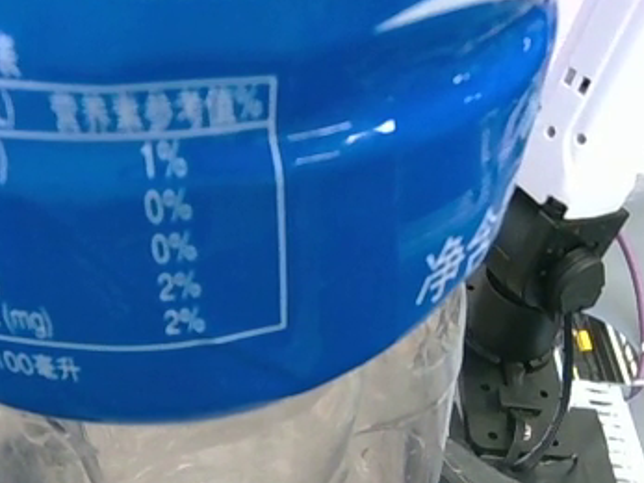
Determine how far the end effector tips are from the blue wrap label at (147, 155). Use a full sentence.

Right now, the blue wrap label at (147, 155) is 106 millimetres from the gripper tips.

